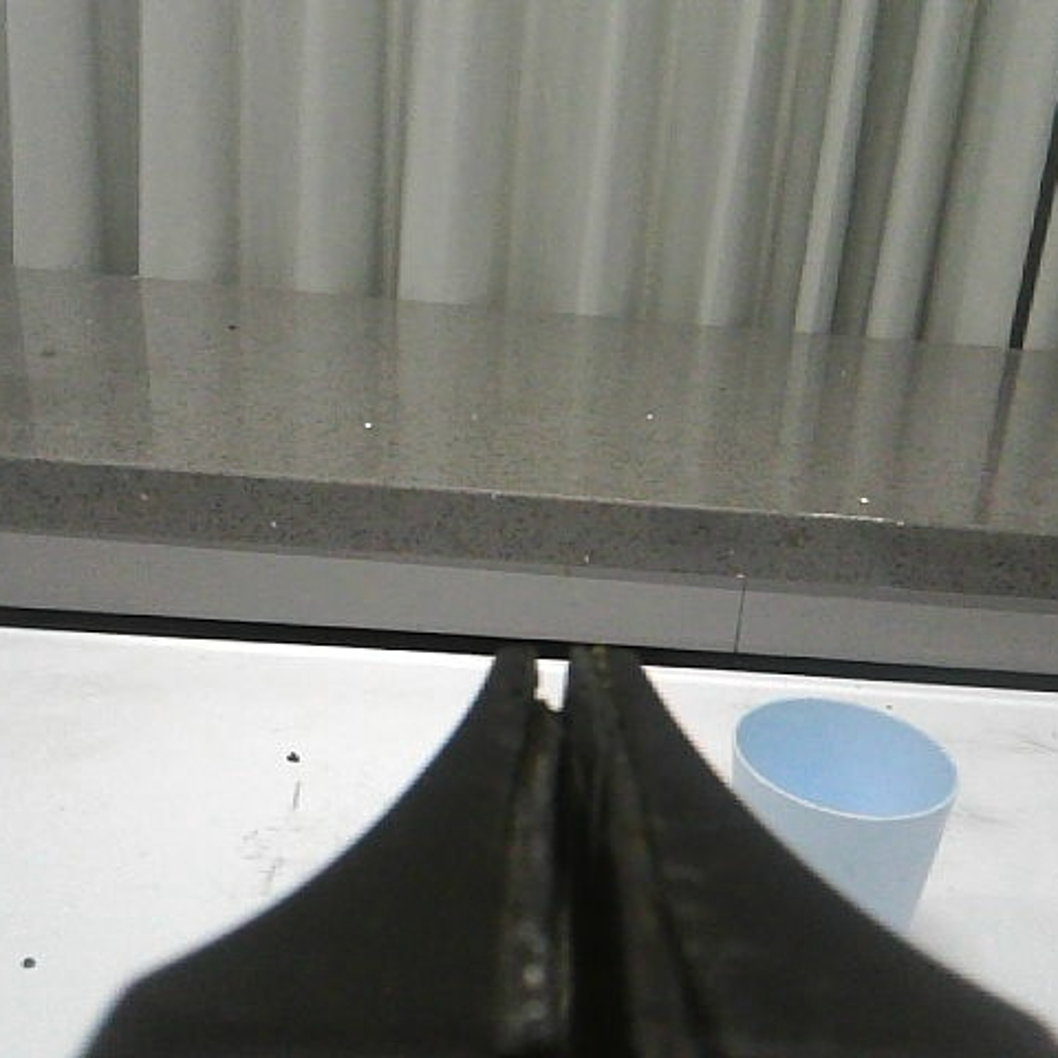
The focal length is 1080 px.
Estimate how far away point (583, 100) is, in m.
1.119
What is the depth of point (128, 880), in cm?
40.5
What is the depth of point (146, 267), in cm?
113.5
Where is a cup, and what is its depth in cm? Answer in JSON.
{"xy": [843, 781], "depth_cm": 41.1}
